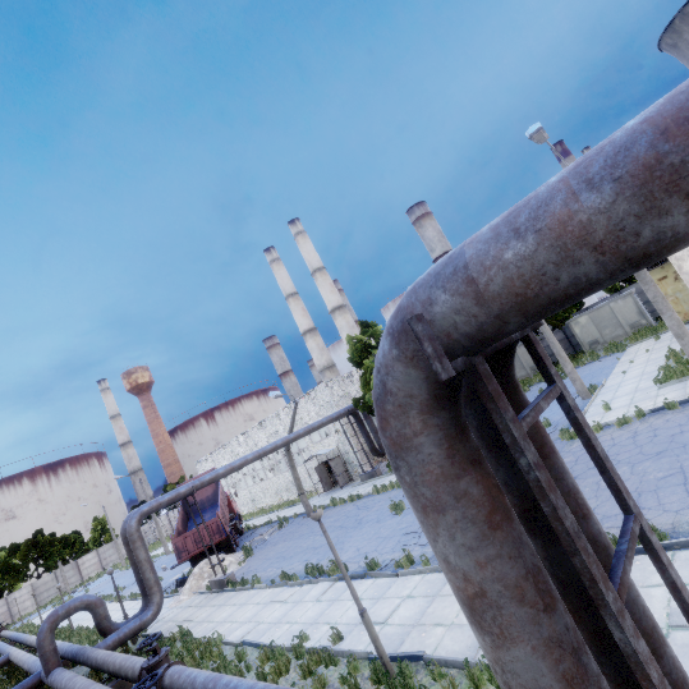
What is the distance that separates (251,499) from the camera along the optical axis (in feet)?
141

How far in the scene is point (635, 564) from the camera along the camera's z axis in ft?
25.4

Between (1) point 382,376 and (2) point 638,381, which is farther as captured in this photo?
(2) point 638,381

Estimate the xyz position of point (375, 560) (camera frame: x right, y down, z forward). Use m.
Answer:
(0.99, 7.00, 13.48)

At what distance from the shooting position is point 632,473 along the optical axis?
442 inches

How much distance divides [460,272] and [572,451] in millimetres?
15680

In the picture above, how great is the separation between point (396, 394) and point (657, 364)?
24429 mm

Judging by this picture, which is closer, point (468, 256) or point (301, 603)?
point (468, 256)

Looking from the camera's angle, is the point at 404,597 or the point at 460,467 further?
the point at 404,597

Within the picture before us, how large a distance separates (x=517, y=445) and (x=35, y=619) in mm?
67976

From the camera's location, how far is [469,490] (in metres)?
2.46

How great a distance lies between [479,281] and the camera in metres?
2.04

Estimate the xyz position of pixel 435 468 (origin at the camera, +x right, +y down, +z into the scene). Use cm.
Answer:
(55, 74, 249)

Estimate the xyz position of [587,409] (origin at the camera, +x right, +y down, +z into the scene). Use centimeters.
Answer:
(1141, 305, 1935)

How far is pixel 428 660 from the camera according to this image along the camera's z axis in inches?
309

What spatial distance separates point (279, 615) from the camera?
543 inches

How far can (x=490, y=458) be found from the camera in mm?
3335

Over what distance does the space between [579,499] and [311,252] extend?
186 ft

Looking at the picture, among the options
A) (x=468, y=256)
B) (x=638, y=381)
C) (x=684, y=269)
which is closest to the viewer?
(x=468, y=256)

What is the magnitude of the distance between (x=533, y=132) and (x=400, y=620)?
1442 centimetres

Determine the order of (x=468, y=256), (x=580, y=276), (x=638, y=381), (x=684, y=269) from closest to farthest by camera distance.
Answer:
(x=580, y=276)
(x=468, y=256)
(x=684, y=269)
(x=638, y=381)

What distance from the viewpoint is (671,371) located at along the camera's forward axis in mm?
17925

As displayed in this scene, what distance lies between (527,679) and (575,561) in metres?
0.73
